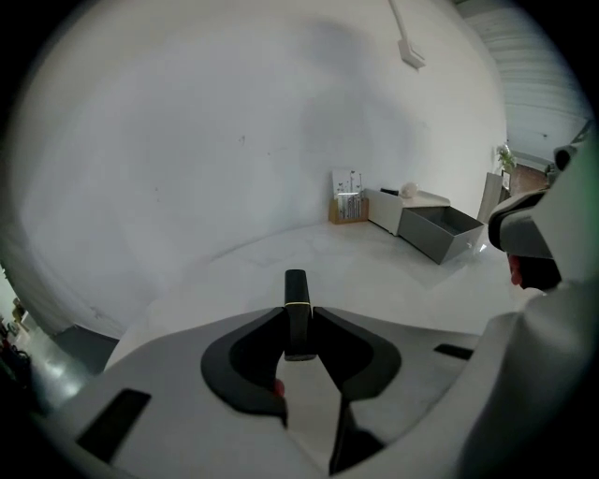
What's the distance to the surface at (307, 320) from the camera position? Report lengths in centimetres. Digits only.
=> 10
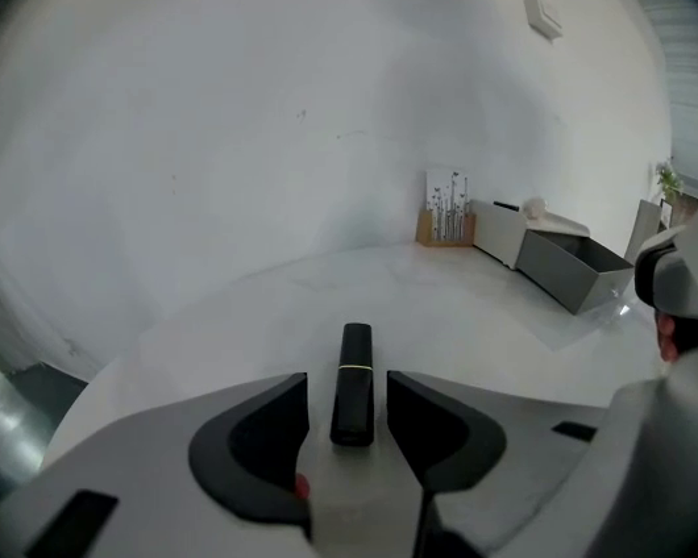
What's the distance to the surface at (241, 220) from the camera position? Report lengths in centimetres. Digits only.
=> 31
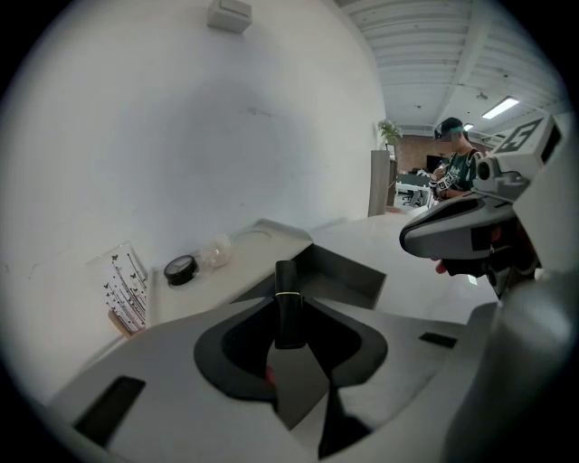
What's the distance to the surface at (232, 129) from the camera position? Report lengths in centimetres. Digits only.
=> 21
